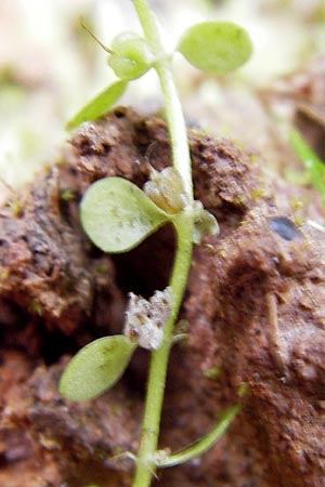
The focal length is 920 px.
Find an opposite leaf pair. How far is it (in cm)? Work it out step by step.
Location: (142, 58)
Edge pixels: (66, 126), (246, 33)
Size in pixels = √((246 - 66)² + (126 - 33)²) = 203 px
True size ≈ 1.2 cm
Depth = focal length · true size / size in pixels = 920 · 1.2 / 203 = 5.4 cm
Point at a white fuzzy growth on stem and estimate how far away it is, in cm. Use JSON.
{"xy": [147, 318], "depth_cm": 5.0}
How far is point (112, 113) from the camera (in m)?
0.056
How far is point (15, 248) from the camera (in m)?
0.055
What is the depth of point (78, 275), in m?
0.056
